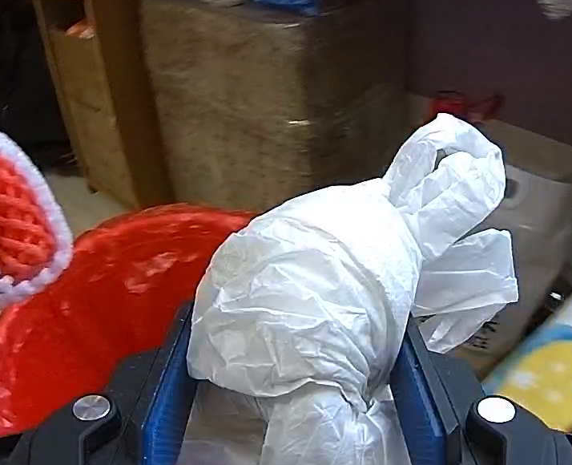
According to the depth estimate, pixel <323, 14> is 62.7 cm from the camera.
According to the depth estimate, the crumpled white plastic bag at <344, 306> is 9.5 cm from the camera.
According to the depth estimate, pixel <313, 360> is 8.9 cm from the camera.
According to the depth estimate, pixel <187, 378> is 9.7 cm from the camera.
